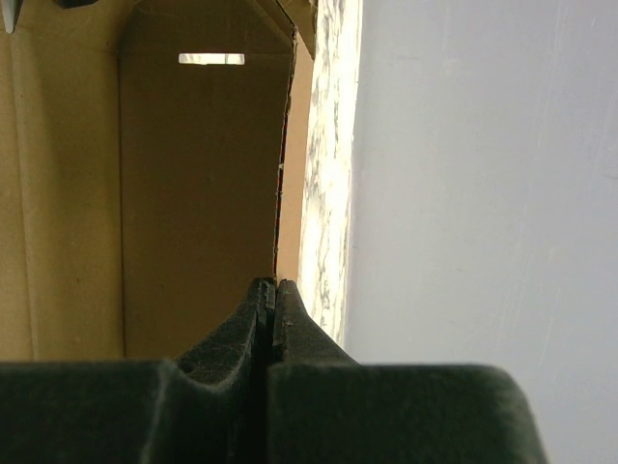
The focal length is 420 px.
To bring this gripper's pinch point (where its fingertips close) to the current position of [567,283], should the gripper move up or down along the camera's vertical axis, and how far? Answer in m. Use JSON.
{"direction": "down", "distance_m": 0.050}

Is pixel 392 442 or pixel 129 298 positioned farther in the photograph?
pixel 129 298

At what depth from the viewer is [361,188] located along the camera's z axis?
2.114 ft

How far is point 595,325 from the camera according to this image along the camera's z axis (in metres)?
0.581

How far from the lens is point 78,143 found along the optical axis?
169 mm

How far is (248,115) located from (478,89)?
0.457 metres

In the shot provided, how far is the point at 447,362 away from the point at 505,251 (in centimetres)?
20.8

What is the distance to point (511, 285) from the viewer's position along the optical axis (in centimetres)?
60.7

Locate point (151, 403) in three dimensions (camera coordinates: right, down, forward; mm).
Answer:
(-12, 13, 31)

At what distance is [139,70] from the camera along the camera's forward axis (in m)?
0.185

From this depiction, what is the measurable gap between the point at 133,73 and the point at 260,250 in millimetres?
98

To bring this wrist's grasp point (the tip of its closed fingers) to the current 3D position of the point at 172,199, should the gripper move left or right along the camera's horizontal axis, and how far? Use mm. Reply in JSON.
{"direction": "left", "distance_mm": 53}

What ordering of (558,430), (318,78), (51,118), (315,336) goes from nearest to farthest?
(315,336) < (51,118) < (318,78) < (558,430)

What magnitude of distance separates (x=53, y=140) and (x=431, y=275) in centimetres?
57.5

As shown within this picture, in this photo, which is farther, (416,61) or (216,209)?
(416,61)

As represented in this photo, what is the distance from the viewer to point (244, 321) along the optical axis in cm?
9.9

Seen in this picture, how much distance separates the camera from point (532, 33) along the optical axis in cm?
50.5

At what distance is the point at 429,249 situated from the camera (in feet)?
2.088

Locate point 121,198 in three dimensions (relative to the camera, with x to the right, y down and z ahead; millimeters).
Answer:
(-91, -16, 199)

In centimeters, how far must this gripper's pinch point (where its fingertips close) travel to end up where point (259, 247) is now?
4.8

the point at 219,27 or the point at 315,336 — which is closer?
the point at 315,336

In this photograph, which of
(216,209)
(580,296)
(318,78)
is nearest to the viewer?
(216,209)

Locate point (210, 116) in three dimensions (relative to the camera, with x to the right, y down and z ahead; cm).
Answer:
(-4.4, -5.1, 18.5)

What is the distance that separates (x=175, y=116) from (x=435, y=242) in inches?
20.11

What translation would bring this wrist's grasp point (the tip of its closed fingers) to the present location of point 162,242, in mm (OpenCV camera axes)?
(-60, -15, 52)

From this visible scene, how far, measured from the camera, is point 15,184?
14.5cm

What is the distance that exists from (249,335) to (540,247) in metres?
0.585
